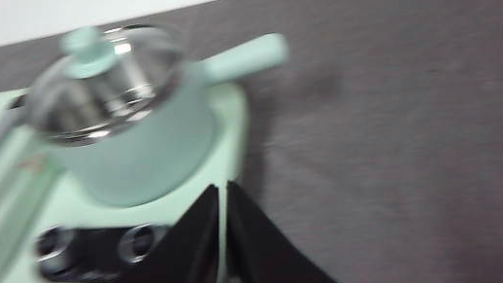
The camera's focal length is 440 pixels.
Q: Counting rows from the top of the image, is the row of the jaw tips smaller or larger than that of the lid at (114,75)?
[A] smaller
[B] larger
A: [B] larger
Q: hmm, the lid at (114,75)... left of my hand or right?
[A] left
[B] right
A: [A] left
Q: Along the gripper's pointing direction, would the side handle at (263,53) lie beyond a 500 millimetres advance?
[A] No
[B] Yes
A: [A] No
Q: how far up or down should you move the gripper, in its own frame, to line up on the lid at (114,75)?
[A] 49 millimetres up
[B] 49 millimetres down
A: [B] 49 millimetres down
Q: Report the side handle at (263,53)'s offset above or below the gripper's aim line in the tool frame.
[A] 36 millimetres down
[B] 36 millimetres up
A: [A] 36 millimetres down
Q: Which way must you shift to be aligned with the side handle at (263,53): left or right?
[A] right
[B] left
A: [A] right
